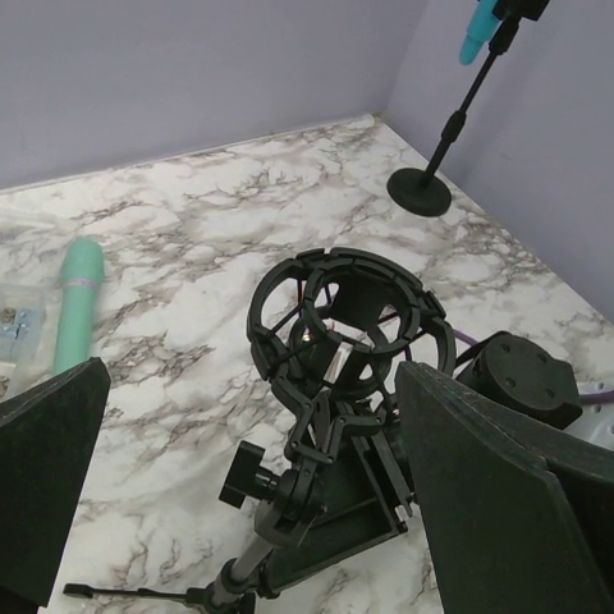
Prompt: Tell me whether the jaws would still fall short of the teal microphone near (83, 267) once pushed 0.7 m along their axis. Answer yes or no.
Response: no

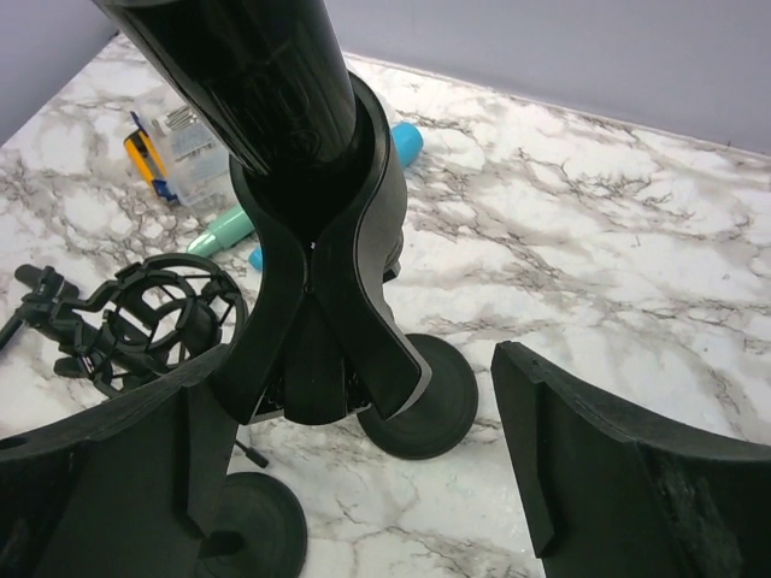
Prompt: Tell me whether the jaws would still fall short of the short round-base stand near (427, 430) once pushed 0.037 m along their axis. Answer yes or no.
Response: yes

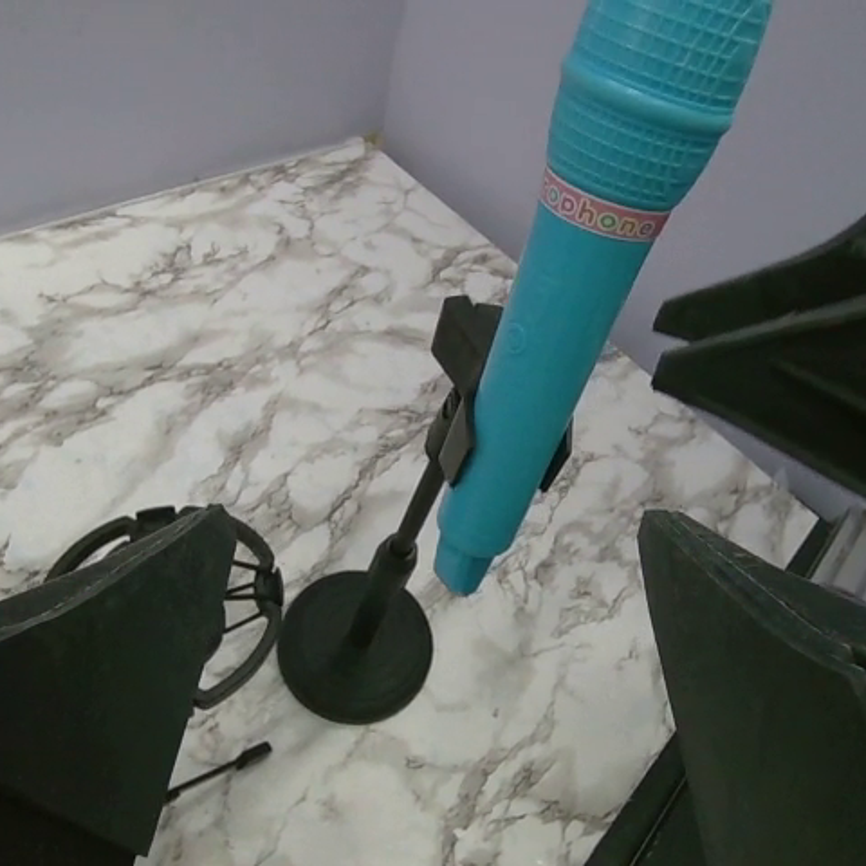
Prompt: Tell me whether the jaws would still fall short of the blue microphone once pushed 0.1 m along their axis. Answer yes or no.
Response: no

